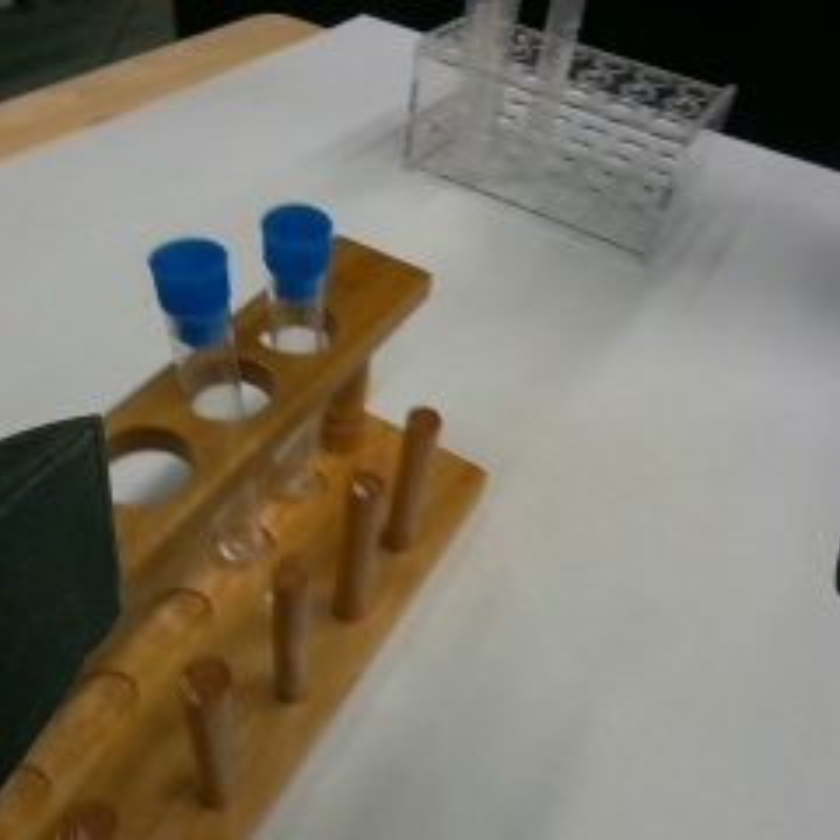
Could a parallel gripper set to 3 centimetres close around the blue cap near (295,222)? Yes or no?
Yes.
